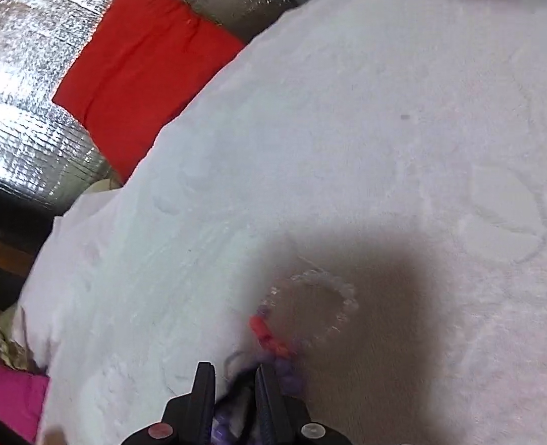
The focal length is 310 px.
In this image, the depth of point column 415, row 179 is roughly 15.9 cm.
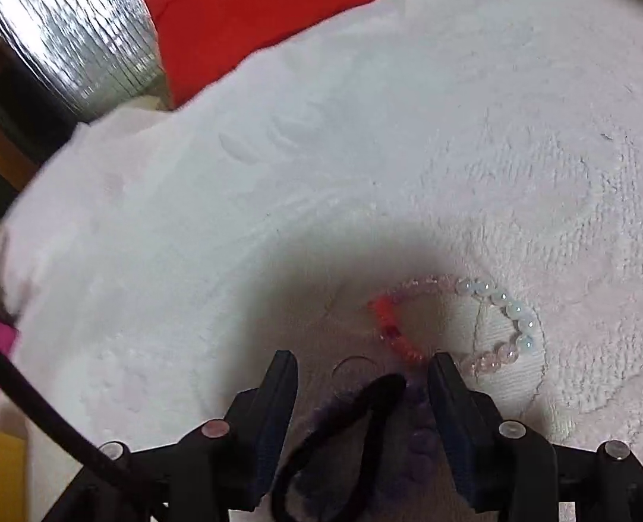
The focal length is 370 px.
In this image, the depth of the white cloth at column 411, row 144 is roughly 19.5 cm.
